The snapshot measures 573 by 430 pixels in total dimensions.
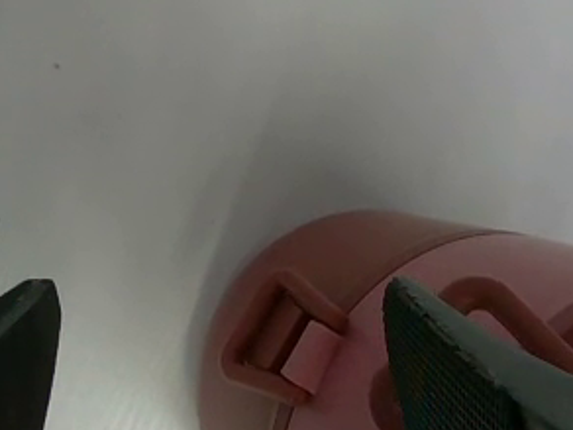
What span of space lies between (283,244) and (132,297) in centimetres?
6.5

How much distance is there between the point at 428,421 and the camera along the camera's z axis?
121 mm

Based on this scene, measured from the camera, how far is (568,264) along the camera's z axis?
0.586 ft

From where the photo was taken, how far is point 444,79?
1.148 feet

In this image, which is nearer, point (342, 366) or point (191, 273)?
point (342, 366)

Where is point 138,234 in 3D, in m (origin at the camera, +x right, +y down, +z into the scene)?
(-0.059, 0.008, 0.299)

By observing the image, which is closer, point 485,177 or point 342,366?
point 342,366

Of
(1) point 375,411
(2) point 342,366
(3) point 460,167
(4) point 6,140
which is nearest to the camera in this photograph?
(1) point 375,411

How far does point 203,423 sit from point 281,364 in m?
0.122

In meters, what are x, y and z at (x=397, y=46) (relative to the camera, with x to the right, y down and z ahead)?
(0.048, -0.073, 0.338)

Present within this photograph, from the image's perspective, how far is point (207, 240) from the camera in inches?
12.27

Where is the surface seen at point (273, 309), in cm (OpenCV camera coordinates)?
(-0.4, 2.6, 21.7)

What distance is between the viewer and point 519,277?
0.179 m

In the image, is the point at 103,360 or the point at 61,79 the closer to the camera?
the point at 61,79

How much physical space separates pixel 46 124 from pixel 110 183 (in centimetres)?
3.3

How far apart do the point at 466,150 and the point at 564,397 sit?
277 mm

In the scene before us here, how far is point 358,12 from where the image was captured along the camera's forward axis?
32.8cm

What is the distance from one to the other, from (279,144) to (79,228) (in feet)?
0.293

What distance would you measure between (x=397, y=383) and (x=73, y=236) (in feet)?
0.585

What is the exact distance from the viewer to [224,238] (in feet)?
1.033

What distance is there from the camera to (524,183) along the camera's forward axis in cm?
37.6

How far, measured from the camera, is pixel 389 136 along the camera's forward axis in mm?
341

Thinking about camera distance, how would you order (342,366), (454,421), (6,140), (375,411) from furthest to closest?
1. (6,140)
2. (342,366)
3. (375,411)
4. (454,421)
